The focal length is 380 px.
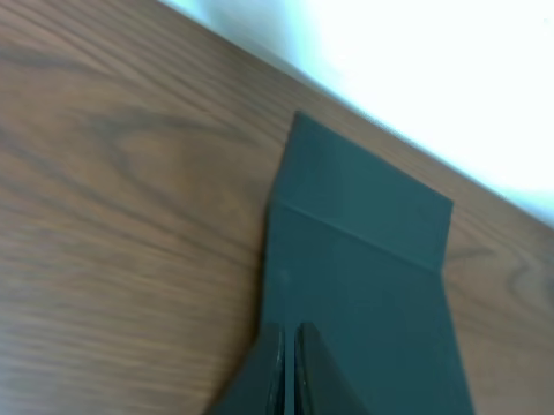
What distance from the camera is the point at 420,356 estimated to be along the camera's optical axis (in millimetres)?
294

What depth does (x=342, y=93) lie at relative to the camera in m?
0.333

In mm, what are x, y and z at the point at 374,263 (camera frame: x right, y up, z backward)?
(83, -48, -318)

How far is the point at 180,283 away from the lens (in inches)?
9.90

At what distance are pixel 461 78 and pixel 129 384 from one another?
32.7 cm

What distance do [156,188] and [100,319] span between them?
8.7 cm

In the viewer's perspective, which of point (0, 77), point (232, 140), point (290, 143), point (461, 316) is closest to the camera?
point (0, 77)

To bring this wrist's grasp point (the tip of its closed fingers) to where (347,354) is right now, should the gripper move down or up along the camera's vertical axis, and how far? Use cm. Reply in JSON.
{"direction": "down", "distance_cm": 6.6}

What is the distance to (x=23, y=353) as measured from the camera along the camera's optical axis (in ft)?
0.682

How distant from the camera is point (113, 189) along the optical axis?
23.7 cm

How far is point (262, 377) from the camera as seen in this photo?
0.065 m

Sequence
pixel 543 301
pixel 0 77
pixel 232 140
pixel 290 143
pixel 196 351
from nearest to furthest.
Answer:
1. pixel 0 77
2. pixel 196 351
3. pixel 232 140
4. pixel 290 143
5. pixel 543 301

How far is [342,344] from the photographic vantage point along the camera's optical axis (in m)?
0.254

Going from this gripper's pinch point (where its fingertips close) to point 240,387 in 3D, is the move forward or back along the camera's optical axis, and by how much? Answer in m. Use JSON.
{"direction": "back", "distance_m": 0.034}

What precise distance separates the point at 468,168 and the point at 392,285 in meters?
0.180

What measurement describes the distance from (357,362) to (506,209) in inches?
12.06

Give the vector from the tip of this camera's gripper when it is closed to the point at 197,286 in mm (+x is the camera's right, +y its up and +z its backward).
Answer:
(-56, -20, -162)

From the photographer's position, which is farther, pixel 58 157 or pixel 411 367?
pixel 411 367

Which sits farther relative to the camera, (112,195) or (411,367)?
(411,367)

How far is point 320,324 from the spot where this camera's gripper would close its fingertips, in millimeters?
164

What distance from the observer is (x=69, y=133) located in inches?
9.00

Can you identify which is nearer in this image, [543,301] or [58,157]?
[58,157]

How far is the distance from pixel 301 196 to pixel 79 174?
0.156 m

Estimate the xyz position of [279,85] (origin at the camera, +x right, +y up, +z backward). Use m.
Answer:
(0.002, 0.098, -0.303)

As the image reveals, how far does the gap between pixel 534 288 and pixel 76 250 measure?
0.502 m

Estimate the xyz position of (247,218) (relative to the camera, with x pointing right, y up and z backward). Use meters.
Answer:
(-0.022, -0.008, -0.279)

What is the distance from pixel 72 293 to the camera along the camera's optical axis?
0.727ft
